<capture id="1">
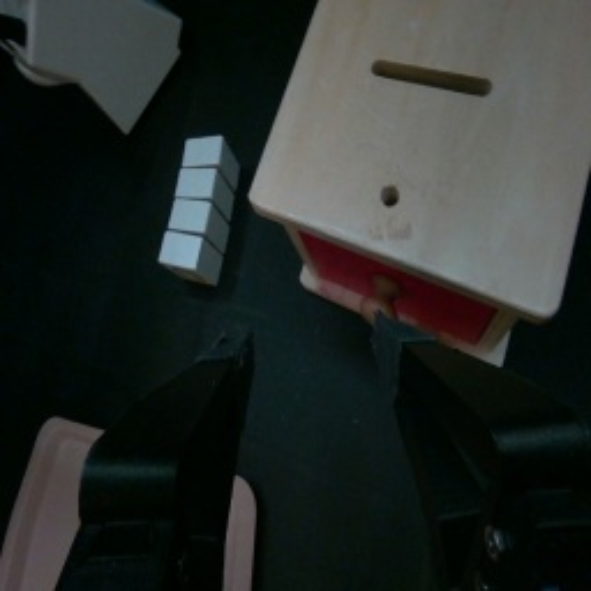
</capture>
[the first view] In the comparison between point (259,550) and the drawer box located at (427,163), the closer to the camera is the drawer box located at (427,163).
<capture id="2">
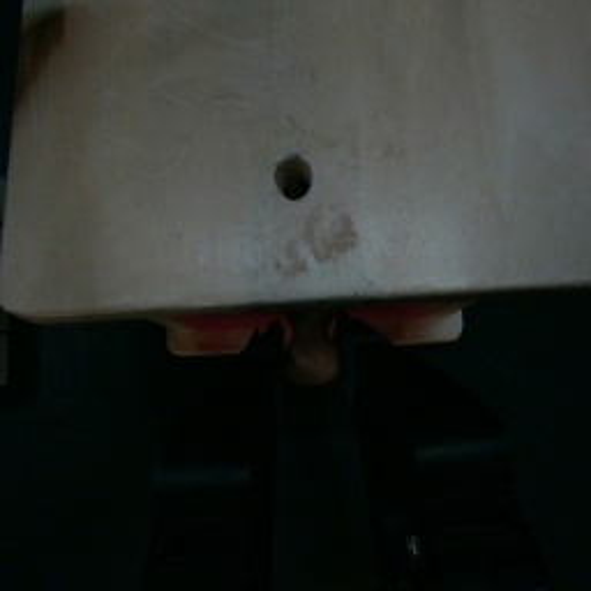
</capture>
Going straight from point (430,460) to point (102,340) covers 155 millimetres.
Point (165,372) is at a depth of 167 millimetres.
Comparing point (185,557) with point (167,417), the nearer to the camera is point (185,557).
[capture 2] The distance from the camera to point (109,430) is 164 millimetres.
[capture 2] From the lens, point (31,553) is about 159 millimetres away.
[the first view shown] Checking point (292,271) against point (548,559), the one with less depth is point (548,559).
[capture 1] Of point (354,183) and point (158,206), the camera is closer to point (354,183).
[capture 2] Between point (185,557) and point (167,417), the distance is 105 millimetres.
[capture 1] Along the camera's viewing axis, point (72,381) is 307 millimetres out.
